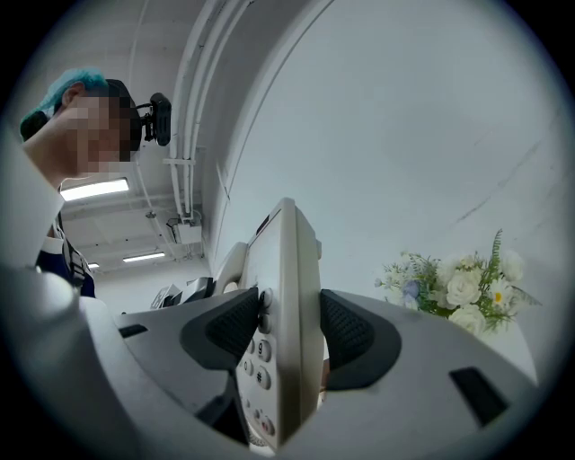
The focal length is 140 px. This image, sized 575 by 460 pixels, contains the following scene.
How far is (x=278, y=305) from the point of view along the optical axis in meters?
0.078

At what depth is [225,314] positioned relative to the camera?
6.1cm

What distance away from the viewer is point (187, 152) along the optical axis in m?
1.241

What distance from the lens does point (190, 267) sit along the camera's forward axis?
13.462 feet

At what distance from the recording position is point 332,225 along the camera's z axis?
18.12 inches

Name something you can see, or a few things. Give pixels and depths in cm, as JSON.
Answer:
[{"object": "telephone", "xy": [290, 269], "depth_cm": 9.1}]

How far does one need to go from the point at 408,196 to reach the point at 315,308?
359 millimetres

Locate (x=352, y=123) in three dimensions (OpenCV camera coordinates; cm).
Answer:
(20.9, -31.9, 33.7)

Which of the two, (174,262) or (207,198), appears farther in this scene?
(174,262)

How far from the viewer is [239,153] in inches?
40.58

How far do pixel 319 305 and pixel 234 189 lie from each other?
1287 millimetres

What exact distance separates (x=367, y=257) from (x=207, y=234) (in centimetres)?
357.8

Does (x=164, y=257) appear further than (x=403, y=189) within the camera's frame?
Yes

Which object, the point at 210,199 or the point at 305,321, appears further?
the point at 210,199

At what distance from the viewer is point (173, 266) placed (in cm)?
381.2

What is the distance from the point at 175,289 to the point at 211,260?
3.805m

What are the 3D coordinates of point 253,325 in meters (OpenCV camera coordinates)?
(-0.025, 0.078, 0.091)

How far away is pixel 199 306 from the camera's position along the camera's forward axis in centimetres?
6.0
